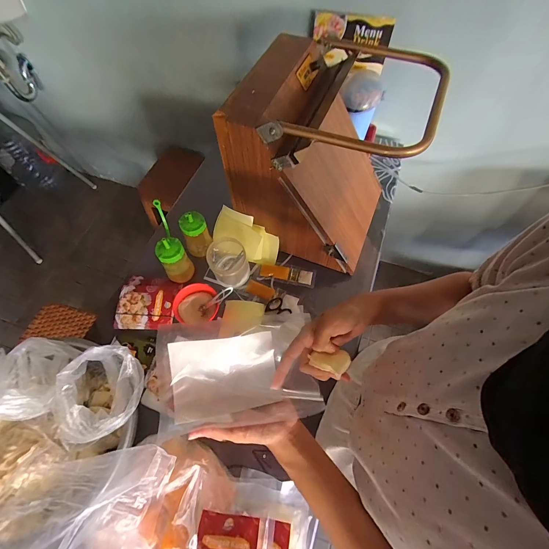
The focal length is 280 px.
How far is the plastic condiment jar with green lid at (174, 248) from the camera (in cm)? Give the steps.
Endpoints: (153, 202), (192, 276)
Actual size ≈ 19.9 cm
Size in pixels = √((192 - 153)² + (276 - 202)²) = 84 px
Depth = focal length · actual size / size in pixels = 280 · 19.9 / 84 = 66.3 cm
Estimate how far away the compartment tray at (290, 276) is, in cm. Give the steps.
Endpoints: (259, 270), (314, 280)
Actual size ≈ 14.4 cm
Size in pixels = √((314 - 259)² + (280 - 270)²) = 56 px
Depth = focal length · actual size / size in pixels = 280 · 14.4 / 56 = 72.0 cm
